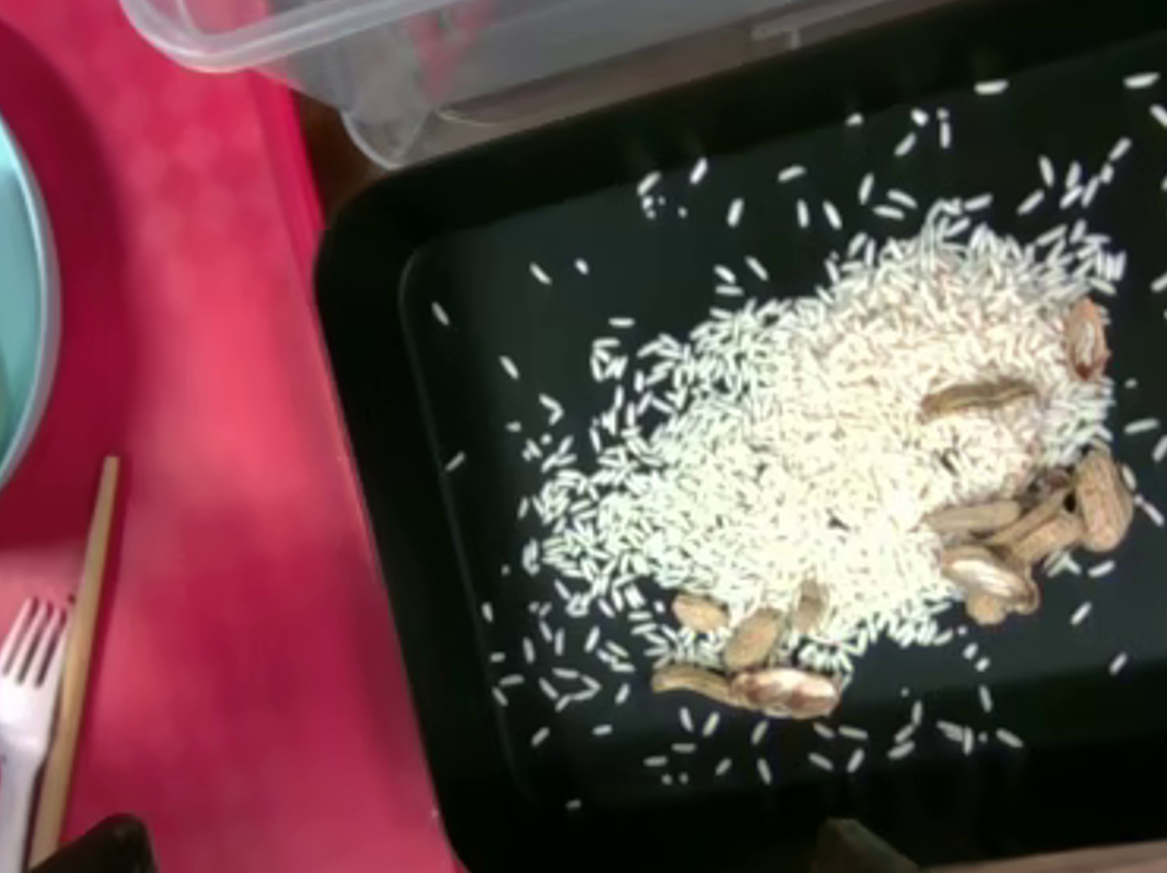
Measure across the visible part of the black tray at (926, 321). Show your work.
Physical size: about 19.1 cm
Opposite edges: (891, 25), (989, 854)
Apparent size = sqrt((989 - 891)^2 + (854 - 25)^2) = 835 px
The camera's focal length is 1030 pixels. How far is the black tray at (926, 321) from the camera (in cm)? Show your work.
Distance from the camera = focal length * physical size / apparent size = 1030 * 19.1 / 835 = 23.6 cm
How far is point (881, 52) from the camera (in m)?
0.226
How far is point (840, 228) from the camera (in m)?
0.256
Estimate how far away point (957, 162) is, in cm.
24.8
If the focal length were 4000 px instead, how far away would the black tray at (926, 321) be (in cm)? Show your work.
Distance from the camera = focal length * physical size / apparent size = 4000 * 19.1 / 835 = 91.5 cm
